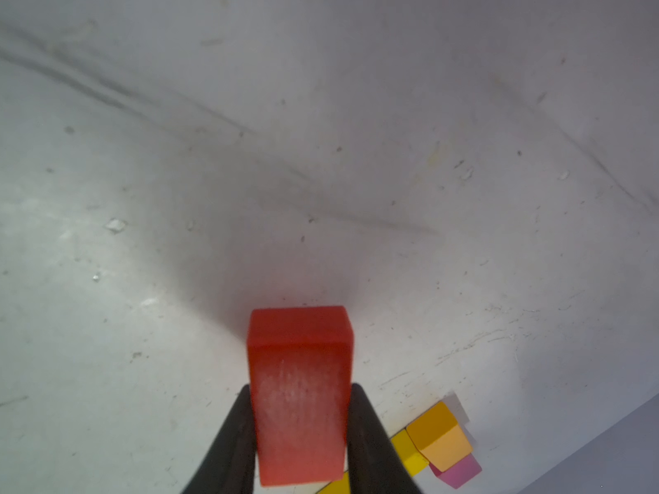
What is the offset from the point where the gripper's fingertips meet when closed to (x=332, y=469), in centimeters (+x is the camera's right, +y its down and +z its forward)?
(1.0, 2.1, 0.0)

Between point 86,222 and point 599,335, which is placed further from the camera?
point 599,335

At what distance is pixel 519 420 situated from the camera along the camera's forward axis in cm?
27.5

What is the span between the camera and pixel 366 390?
5.89 inches

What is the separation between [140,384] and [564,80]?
17.6 cm

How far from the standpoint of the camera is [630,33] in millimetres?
103

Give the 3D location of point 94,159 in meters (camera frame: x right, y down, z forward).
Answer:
(-0.054, -0.019, 0.058)

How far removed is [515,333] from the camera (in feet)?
0.601

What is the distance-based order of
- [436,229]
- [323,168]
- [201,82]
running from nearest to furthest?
1. [201,82]
2. [323,168]
3. [436,229]

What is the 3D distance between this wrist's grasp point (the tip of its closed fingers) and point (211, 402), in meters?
0.043

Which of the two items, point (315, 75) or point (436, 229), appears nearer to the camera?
point (315, 75)

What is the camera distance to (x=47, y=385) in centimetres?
7.8

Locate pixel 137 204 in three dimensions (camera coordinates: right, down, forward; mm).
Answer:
(-49, -10, 66)

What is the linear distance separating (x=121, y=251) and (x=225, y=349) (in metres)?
0.048

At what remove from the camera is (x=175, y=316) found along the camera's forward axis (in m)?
0.084

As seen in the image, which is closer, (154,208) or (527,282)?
(154,208)

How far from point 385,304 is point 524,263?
7.9cm

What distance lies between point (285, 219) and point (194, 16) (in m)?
0.049

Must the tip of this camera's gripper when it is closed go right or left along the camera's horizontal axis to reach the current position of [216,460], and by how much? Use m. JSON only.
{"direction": "left", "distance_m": 0.017}

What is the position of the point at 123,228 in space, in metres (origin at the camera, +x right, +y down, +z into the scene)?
(-0.053, -0.005, 0.067)

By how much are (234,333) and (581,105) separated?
0.489 ft

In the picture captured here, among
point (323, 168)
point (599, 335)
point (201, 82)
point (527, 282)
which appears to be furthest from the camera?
point (599, 335)

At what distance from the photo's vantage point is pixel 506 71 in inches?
3.57

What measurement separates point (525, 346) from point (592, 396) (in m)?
0.220

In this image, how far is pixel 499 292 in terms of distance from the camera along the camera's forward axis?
15.2cm

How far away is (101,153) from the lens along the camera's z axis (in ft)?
0.191

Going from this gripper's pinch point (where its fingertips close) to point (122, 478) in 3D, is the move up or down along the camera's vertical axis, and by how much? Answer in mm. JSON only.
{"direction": "down", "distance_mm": 42}
